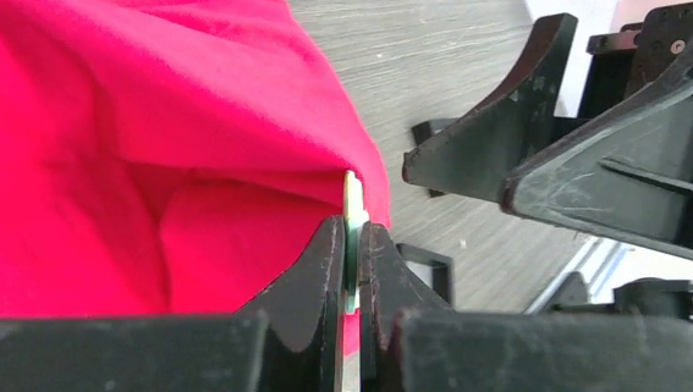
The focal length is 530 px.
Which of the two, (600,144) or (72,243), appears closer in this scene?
(600,144)

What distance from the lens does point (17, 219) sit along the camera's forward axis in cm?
25.6

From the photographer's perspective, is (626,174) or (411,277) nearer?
(411,277)

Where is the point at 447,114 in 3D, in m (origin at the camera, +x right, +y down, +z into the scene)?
(0.105, -0.085, 0.538)

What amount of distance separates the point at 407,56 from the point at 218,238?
0.327 m

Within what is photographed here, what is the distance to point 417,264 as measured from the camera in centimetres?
45.3

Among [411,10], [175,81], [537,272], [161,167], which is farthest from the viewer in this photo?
[537,272]

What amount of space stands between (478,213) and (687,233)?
35.1 cm

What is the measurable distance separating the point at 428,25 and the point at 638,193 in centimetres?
41.3

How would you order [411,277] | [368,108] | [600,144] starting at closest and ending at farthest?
[411,277] → [600,144] → [368,108]

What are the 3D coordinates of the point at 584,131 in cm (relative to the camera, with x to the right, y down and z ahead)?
(8.1, -2.2, 17.5)

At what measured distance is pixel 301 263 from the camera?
0.105 meters

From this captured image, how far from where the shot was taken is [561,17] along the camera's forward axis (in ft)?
0.833

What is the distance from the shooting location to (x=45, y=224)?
0.858 ft

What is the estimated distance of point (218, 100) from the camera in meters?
0.208

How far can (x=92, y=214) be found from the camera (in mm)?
272

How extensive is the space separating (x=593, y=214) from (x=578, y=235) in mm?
561

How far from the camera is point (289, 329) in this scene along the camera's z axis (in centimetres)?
7.4

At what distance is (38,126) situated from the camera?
0.254 meters

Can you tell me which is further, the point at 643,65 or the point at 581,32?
the point at 581,32

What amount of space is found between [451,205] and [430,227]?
43mm

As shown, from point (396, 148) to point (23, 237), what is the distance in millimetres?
300

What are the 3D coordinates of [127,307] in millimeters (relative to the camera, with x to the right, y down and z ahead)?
(-114, 58, 280)
